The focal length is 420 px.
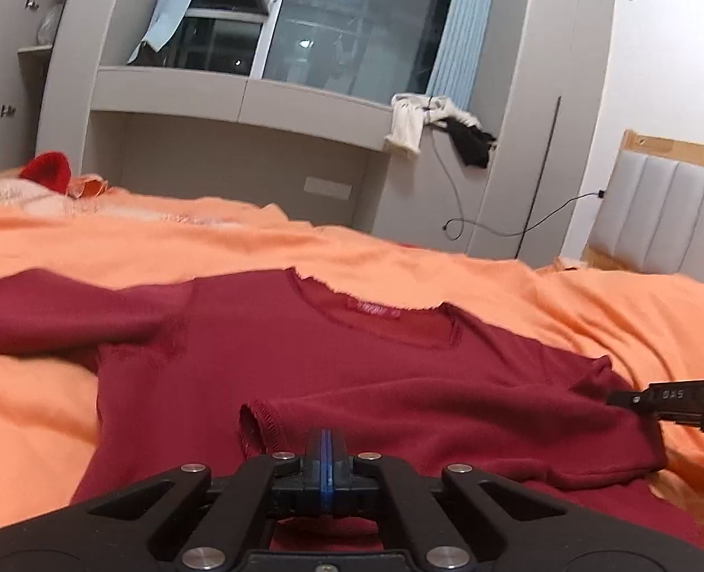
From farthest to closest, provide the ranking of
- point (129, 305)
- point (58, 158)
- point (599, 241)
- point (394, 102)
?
point (394, 102) → point (599, 241) → point (58, 158) → point (129, 305)

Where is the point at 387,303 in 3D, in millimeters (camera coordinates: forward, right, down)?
(457, 38, 19)

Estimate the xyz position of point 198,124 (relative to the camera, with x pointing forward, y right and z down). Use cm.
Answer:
(200.3, -79.0, -87.8)

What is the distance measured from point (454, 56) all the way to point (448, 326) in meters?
2.118

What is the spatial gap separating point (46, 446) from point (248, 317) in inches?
7.70

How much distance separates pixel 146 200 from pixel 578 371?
3.650ft

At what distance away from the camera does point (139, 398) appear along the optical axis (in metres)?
0.196

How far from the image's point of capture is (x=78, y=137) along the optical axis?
1.473 m

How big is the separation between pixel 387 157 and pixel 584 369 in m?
1.559

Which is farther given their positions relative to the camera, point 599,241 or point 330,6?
point 330,6

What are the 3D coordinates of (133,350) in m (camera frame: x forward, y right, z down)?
(0.245, -0.143, 0.039)

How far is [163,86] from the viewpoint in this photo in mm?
1503

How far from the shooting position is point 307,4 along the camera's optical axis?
216.3 centimetres

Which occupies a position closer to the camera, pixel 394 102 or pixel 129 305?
pixel 129 305

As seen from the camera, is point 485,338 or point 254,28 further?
point 254,28

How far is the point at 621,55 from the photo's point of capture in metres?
1.591

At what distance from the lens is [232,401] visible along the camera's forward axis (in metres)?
0.222

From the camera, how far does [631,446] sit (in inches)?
9.91

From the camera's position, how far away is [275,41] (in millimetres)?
2199

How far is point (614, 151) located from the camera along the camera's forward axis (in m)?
1.672

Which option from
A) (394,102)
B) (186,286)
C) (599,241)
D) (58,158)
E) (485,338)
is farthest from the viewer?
(394,102)

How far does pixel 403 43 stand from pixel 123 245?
2.524 metres

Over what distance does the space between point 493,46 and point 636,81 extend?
0.774 metres
